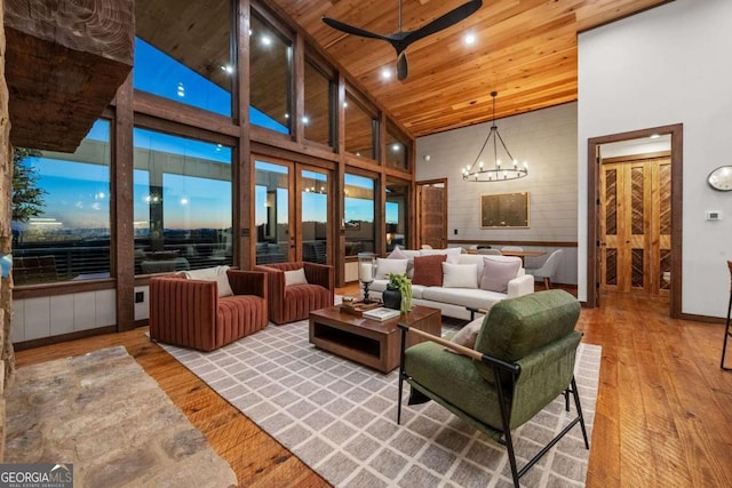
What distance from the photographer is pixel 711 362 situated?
2.76m

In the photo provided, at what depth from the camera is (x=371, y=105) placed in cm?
719

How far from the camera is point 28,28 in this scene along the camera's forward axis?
99 centimetres

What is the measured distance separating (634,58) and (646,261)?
10.7ft

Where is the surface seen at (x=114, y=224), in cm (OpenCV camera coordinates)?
(-281, -22, 364)

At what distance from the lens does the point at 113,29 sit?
1105 mm

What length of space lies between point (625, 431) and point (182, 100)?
5.42 metres

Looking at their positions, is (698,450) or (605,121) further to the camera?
(605,121)

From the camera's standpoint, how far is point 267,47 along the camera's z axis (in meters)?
5.26

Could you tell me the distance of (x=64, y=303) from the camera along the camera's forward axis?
133 inches

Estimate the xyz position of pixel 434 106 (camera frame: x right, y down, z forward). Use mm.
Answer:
(1468, -2960, 7004)

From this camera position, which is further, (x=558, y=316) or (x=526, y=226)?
(x=526, y=226)

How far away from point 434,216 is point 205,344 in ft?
23.1

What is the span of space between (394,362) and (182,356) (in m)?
1.91

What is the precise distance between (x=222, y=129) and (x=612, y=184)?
650cm

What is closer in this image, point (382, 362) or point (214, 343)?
point (382, 362)

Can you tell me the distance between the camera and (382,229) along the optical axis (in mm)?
7535

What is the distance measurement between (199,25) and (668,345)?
6.85 metres

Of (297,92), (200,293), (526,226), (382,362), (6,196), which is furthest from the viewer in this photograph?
(526,226)

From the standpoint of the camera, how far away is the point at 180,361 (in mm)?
2812

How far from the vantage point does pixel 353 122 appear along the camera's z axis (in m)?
6.96

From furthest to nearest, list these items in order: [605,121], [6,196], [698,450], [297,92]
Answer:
[297,92]
[605,121]
[698,450]
[6,196]

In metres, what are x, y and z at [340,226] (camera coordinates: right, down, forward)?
(-0.50, -0.33, 6.34)
